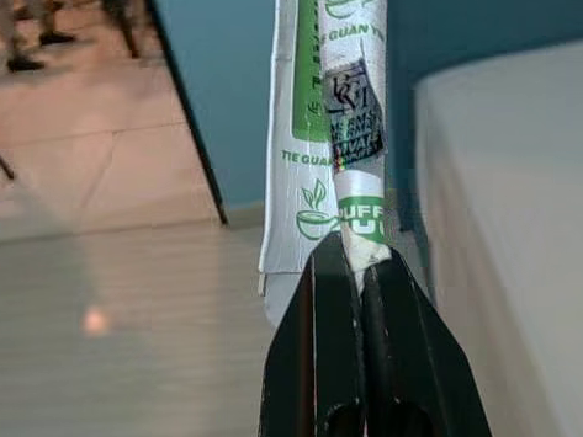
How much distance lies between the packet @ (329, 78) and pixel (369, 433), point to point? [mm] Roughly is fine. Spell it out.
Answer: seventy-five millimetres
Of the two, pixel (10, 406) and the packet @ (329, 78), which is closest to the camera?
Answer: the packet @ (329, 78)
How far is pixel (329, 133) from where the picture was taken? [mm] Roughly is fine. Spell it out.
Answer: one hundred nine millimetres
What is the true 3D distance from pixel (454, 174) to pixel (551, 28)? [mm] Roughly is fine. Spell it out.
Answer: four hundred five millimetres
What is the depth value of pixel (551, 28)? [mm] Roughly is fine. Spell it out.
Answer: eight hundred fourteen millimetres
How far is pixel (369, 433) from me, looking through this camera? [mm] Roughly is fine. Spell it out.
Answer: seventy-five millimetres
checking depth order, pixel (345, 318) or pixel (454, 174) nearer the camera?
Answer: pixel (345, 318)
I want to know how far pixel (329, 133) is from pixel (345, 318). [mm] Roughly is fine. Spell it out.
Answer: forty-seven millimetres
